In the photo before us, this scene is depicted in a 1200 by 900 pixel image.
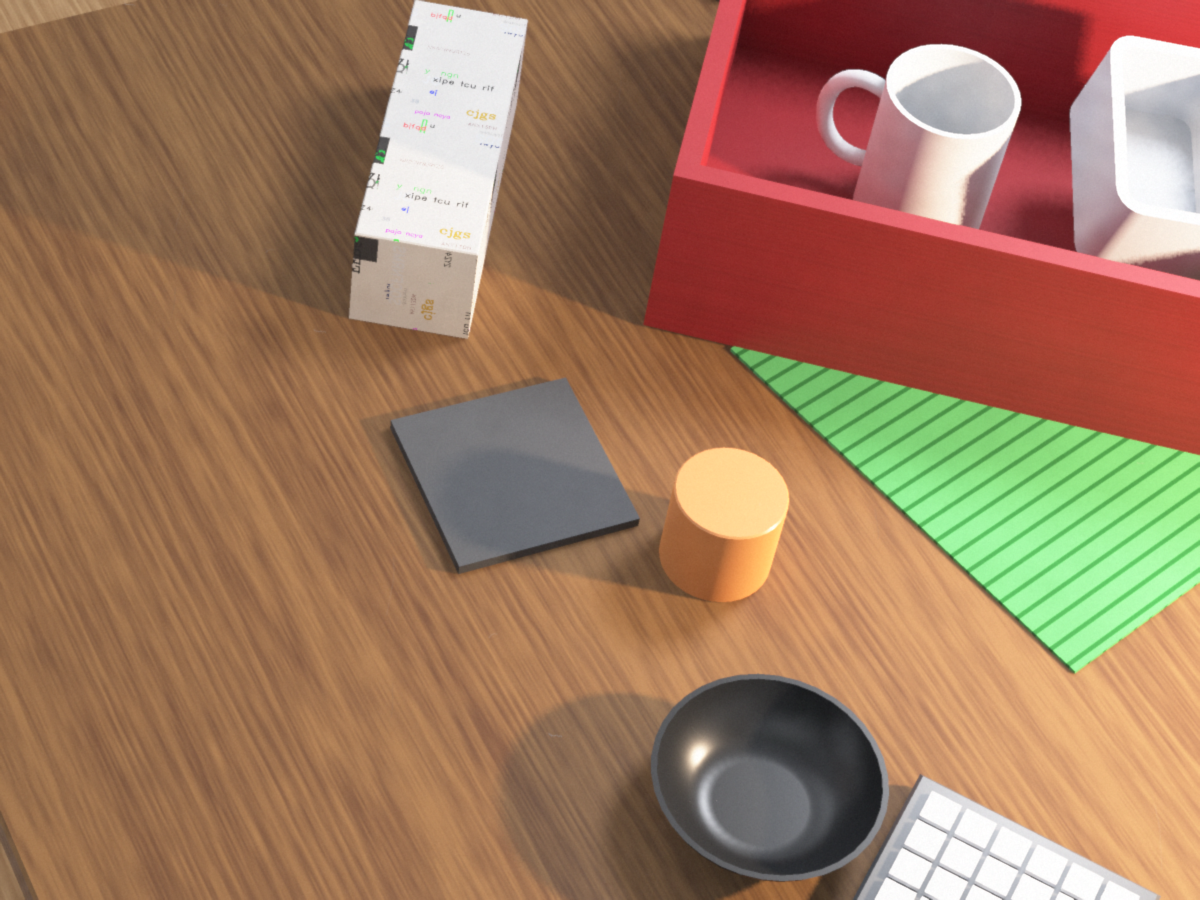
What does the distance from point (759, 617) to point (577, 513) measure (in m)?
0.112

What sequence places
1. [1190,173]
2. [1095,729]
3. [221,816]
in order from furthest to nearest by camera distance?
[1190,173]
[1095,729]
[221,816]

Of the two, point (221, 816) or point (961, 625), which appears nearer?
point (221, 816)

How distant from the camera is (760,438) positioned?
1400 millimetres

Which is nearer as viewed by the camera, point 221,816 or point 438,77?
point 221,816

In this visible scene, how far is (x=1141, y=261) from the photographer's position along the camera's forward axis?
143.5 centimetres

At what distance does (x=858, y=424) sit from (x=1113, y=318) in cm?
15.3

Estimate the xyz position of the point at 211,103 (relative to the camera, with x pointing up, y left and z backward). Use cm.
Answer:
(20.8, 23.3, -151.4)

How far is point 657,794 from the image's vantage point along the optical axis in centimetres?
121.0

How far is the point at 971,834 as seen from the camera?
1.234 m

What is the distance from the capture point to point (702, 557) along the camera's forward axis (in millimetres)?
1299

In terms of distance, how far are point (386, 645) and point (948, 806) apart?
0.961ft

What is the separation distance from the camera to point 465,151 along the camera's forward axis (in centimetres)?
141.5

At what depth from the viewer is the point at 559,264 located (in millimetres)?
1465

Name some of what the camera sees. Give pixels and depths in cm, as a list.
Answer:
- cylinder (723,524): 128.6 cm
- tile (513,475): 135.4 cm

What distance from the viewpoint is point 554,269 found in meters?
1.462

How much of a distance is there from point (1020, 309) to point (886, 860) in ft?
1.067

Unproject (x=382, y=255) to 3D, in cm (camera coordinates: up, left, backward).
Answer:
(10.6, 11.9, -137.6)
